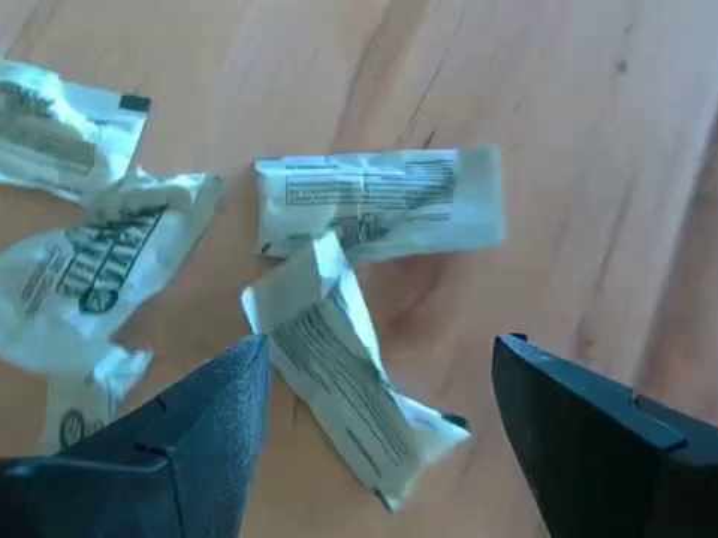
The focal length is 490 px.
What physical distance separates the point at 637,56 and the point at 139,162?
0.461 feet

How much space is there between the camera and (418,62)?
132 mm

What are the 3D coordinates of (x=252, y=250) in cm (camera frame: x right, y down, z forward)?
(-2.6, -0.5, 11.9)

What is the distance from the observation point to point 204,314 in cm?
11.5

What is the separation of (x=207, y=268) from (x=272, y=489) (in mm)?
54

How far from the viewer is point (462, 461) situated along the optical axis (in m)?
0.118

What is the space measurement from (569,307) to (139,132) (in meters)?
0.118

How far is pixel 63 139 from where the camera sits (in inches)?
4.45

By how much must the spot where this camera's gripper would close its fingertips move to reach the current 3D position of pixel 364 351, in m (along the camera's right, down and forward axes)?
(-0.006, 0.000, 0.002)

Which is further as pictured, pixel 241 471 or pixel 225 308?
pixel 225 308

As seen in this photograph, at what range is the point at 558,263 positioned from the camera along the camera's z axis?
0.423ft

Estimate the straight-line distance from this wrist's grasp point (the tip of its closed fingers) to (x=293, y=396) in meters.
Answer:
0.026

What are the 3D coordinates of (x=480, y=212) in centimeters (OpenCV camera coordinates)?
(3.1, -1.4, 12.4)

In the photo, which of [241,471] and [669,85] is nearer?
[241,471]

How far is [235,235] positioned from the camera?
0.119m

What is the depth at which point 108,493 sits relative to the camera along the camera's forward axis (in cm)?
4.5

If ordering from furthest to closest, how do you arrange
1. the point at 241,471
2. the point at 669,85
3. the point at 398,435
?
1. the point at 669,85
2. the point at 398,435
3. the point at 241,471

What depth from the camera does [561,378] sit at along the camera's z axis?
83mm

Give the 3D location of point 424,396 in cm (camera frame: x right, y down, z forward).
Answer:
(1.6, 3.1, 11.9)

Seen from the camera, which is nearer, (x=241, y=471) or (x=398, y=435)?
(x=241, y=471)

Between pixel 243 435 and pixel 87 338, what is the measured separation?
0.157 feet

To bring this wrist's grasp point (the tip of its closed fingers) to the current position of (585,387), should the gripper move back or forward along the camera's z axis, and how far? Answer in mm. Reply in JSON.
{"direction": "back", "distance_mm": 30}

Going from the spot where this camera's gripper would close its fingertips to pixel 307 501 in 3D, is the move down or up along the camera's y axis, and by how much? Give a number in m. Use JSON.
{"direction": "down", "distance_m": 0.035}

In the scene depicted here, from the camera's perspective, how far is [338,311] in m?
0.112

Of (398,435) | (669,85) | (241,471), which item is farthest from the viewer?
(669,85)
